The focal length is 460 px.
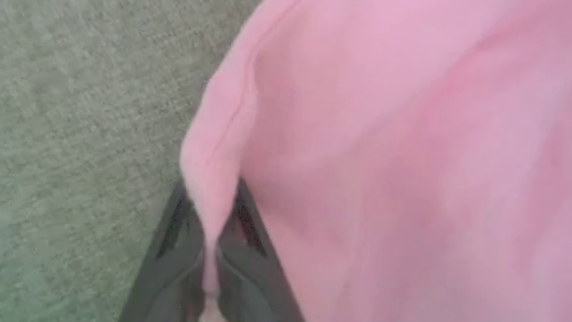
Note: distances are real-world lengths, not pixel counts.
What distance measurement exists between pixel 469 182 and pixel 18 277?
102 millimetres

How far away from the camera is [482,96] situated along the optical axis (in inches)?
4.78

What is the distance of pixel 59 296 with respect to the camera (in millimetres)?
92

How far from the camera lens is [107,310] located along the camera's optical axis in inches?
3.73

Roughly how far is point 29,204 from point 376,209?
0.251 feet

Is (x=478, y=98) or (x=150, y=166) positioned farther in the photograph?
(x=478, y=98)

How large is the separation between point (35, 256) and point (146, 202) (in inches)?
0.96

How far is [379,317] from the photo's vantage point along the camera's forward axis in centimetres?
11.0

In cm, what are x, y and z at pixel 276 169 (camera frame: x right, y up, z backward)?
(-0.3, -0.2, -10.5)

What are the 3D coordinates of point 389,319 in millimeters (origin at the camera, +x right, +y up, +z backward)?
(22, -35, -111)

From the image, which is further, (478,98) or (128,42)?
(478,98)

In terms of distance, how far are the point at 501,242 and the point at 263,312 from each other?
0.07 metres

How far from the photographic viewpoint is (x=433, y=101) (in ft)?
0.39

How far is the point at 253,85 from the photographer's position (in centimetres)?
10.3

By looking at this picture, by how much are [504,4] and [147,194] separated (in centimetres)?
10.4

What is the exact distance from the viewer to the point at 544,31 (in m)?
0.13

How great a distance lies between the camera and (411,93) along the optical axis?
0.12 meters

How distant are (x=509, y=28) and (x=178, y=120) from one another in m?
0.09

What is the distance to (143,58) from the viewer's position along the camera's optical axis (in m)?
0.10

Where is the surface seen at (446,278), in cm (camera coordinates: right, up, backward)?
(3.6, -2.7, -11.3)
